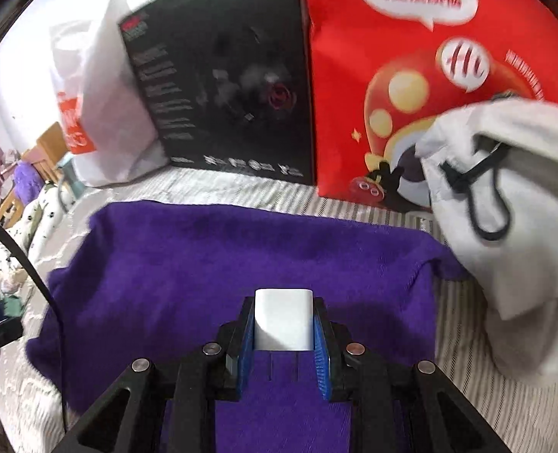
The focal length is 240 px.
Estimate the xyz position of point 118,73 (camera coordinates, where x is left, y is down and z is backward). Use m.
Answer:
(0.190, -0.186, -0.187)

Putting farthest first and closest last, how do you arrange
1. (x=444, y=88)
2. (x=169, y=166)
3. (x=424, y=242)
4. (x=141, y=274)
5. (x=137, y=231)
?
(x=169, y=166) → (x=137, y=231) → (x=141, y=274) → (x=424, y=242) → (x=444, y=88)

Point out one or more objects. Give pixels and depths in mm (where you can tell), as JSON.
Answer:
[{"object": "white charger plug", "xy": [284, 319], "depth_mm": 96}, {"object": "grey drawstring pouch", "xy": [509, 221]}, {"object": "purple cloth", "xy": [240, 259], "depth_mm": 192}]

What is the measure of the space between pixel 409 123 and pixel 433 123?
0.030 m

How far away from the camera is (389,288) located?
0.504 ft

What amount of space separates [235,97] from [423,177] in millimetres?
178

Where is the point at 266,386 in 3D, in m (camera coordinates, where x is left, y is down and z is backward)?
(0.009, 0.104, -0.128)

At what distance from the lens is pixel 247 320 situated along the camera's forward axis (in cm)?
9.4

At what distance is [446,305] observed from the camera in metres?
0.146

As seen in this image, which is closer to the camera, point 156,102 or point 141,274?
point 141,274

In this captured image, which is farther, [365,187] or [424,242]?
[365,187]

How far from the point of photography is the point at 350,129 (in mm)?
164

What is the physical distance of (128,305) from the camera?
0.178 meters

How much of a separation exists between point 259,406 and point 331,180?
195 mm

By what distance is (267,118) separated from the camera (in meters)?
0.205

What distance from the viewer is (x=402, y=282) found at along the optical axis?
147mm

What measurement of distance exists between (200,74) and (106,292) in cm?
23.8

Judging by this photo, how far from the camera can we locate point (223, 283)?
18.2 cm
